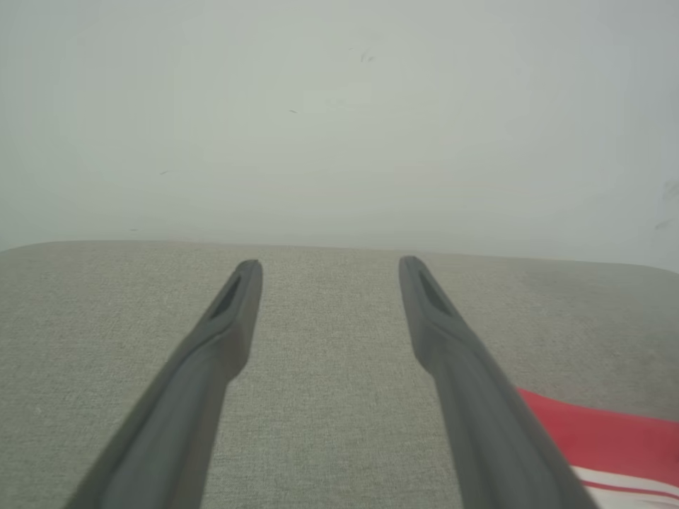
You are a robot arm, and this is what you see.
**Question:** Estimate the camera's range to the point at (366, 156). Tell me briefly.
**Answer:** About 0.607 meters from the camera.

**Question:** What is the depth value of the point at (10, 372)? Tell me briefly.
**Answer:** Somewhere near 0.266 meters.

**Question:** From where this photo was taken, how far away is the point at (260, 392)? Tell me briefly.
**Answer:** It's about 0.274 meters away.

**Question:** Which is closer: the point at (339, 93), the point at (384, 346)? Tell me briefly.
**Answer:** The point at (384, 346) is the nearer one.

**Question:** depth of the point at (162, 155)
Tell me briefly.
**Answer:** 0.575 meters or so.

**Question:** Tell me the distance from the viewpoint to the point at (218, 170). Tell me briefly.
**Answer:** Depth: 0.596 meters.

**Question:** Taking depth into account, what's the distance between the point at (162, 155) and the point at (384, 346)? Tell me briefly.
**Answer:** Close to 0.486 meters.

